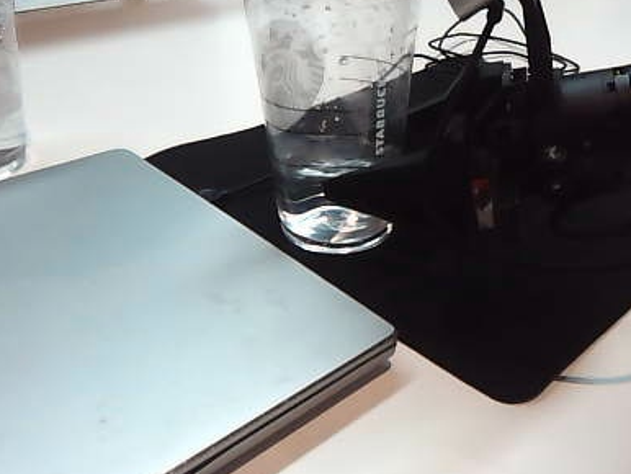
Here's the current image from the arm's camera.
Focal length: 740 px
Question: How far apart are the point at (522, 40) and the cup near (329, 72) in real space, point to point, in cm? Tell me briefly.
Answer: Going straight from the point at (522, 40) to the cup near (329, 72) covers 47.3 cm.

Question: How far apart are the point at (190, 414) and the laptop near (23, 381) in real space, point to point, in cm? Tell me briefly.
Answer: Going straight from the point at (190, 414) to the laptop near (23, 381) covers 6.5 cm.

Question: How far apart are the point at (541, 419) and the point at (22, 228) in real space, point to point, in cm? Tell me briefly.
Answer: Going straight from the point at (541, 419) to the point at (22, 228) covers 26.0 cm.

